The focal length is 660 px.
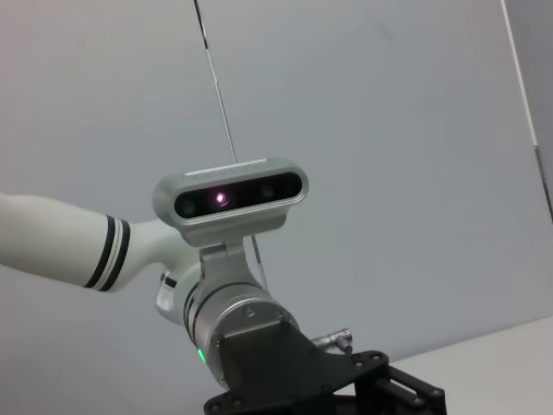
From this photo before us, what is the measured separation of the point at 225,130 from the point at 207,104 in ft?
0.133

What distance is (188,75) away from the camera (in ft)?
2.820

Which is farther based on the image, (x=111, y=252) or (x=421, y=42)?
(x=421, y=42)

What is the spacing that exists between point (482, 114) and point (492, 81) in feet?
0.152

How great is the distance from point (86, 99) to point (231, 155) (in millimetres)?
195

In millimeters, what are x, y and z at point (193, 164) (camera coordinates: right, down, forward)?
(-108, -56, 866)

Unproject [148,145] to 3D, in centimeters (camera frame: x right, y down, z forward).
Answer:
(-16.5, -8.0, 85.9)

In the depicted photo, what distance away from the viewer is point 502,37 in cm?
89.8

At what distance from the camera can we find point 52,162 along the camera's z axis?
2.777 ft

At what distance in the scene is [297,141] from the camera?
87.8cm

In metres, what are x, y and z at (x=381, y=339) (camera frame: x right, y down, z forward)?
(0.143, 0.180, 0.902)

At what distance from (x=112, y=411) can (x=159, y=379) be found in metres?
0.071

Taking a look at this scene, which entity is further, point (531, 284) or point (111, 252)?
point (531, 284)

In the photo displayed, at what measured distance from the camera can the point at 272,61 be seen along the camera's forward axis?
0.869m

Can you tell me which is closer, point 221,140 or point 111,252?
point 111,252

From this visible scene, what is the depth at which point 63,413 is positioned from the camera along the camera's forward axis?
0.864 meters

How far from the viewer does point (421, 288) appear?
903mm

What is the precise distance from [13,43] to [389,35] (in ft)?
1.578

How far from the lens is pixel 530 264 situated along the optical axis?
3.000 ft

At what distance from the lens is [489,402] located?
0.699 m

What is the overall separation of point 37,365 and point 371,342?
436 mm
